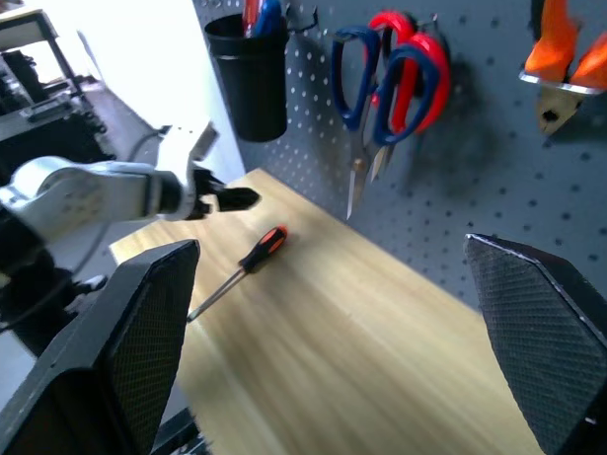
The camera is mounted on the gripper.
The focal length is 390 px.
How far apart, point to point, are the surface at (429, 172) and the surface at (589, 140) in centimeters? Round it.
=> about 15 centimeters
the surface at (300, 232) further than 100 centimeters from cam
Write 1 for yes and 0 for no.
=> 0
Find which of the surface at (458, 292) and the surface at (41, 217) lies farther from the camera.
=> the surface at (458, 292)
